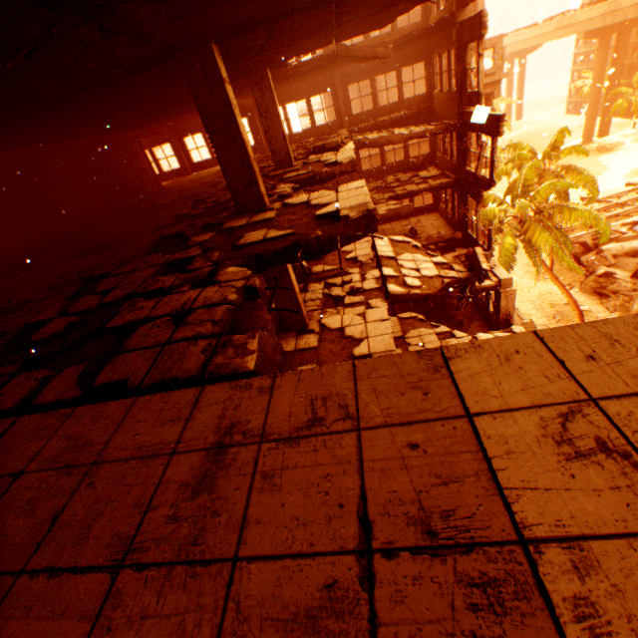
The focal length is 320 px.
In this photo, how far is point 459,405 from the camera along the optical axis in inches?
65.4

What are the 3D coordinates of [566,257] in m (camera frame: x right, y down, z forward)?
(13.26, -3.28, 17.08)

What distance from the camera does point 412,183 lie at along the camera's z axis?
1681cm

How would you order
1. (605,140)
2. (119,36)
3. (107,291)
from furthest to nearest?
(605,140) > (107,291) > (119,36)

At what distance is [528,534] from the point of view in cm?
115

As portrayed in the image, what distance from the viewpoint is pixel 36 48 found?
3381 millimetres

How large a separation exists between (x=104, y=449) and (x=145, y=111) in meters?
11.2

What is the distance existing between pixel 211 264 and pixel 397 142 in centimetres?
1101

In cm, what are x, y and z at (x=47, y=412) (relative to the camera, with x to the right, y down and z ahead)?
(-220, 75, 258)

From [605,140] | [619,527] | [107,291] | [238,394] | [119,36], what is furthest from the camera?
[605,140]

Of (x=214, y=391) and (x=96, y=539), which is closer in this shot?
(x=96, y=539)

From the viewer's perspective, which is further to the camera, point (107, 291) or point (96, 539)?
point (107, 291)

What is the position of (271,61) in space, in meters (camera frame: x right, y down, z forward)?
(-1.26, -6.85, 8.48)

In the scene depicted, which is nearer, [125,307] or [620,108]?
[125,307]

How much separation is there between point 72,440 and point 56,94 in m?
6.06

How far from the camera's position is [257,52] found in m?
6.56

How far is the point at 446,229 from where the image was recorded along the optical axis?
18.0 meters

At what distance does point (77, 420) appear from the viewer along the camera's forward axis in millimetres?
2393

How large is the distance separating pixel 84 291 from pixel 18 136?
553cm

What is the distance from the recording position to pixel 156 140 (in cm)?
1912

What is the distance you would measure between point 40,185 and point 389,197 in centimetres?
1372

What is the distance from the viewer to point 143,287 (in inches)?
168

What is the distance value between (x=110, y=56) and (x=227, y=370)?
4.82 metres
